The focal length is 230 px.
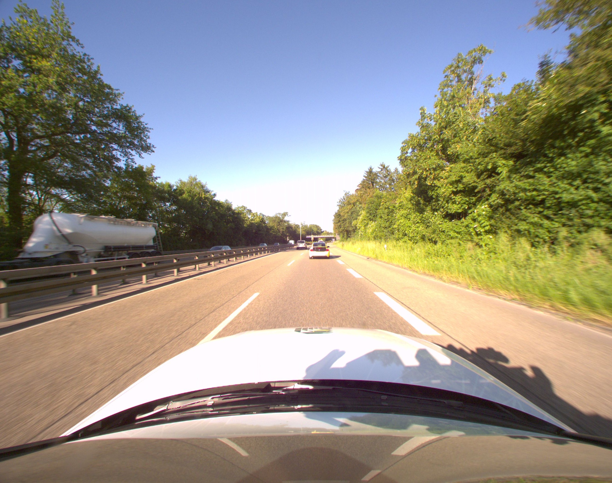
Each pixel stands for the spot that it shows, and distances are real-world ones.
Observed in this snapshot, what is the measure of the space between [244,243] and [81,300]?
66.4m

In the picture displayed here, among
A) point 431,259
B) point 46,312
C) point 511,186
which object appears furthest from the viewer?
point 431,259

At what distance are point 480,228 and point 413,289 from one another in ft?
21.3

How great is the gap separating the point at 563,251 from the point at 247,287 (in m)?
10.5

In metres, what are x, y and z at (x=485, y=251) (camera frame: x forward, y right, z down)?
(8.97, 6.86, 0.43)

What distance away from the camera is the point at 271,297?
624 cm

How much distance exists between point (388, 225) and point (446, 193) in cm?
1475

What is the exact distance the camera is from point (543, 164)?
26.2 feet

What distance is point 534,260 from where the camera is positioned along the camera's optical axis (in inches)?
274

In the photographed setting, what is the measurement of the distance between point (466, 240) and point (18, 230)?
22720mm

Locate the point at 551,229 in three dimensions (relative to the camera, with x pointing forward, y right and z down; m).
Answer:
(7.86, 8.29, -0.37)

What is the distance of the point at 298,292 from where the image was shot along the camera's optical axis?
6.91 metres

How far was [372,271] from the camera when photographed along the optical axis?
1145 centimetres

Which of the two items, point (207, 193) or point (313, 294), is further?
point (207, 193)

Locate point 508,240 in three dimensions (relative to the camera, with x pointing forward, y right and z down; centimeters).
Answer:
(966, 835, 2)

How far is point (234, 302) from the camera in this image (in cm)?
581

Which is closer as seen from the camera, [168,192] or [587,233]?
[587,233]

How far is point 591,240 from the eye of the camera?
6.75 metres

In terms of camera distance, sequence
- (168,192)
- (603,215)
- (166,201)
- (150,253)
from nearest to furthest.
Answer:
(603,215)
(150,253)
(166,201)
(168,192)

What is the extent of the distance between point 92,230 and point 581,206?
23860 millimetres

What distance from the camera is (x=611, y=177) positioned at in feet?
20.5

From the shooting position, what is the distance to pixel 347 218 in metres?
51.6

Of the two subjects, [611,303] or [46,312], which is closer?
[611,303]
